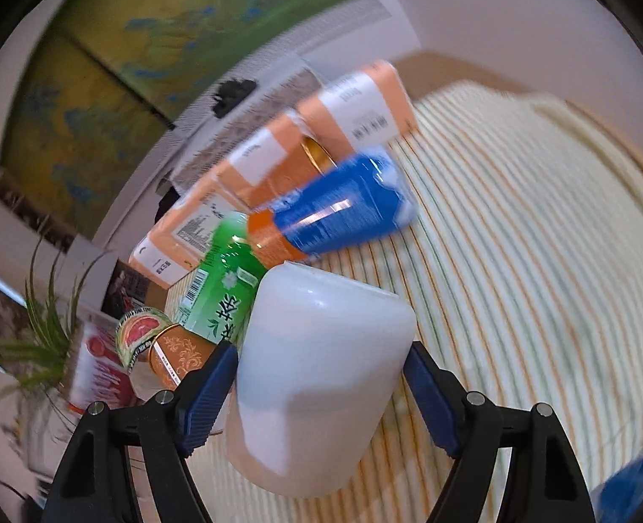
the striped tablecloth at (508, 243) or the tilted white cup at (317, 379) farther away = the striped tablecloth
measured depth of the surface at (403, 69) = 1097 millimetres
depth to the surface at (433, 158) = 224 millimetres
